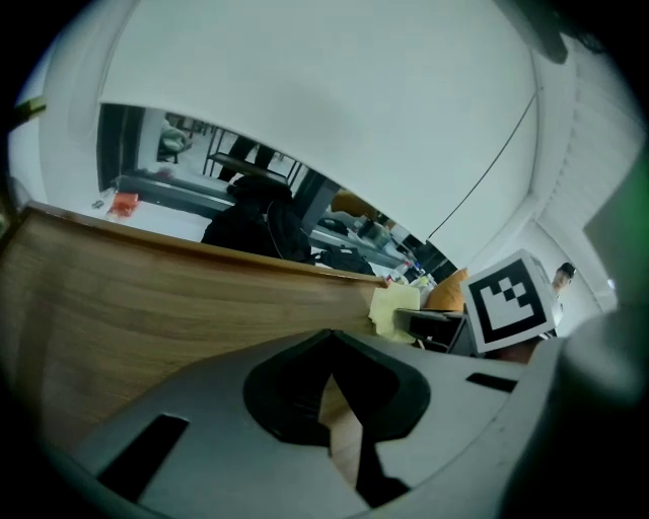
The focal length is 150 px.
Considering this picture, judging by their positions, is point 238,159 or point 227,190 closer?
point 227,190

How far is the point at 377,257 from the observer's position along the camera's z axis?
1170 mm

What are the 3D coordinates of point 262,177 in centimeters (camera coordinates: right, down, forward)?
(-33.6, -40.6, 69.5)

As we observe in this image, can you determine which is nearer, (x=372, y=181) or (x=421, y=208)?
(x=372, y=181)

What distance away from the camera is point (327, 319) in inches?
7.38

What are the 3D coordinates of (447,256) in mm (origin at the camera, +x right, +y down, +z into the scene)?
(1205, -4, 1318)

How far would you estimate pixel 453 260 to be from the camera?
1.443m

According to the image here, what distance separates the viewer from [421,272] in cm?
107.2

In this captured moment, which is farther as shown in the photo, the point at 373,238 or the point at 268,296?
the point at 373,238

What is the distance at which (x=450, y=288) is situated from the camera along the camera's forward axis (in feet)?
2.291

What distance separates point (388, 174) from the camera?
0.533m

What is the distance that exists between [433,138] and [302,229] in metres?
0.683

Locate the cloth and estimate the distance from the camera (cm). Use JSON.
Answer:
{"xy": [389, 307], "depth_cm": 22.3}

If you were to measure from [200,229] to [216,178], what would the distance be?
1.725ft

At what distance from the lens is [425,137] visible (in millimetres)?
445

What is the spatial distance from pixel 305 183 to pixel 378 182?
1.138 feet

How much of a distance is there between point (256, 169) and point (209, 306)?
1357 millimetres

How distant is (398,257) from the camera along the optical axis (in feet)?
4.902
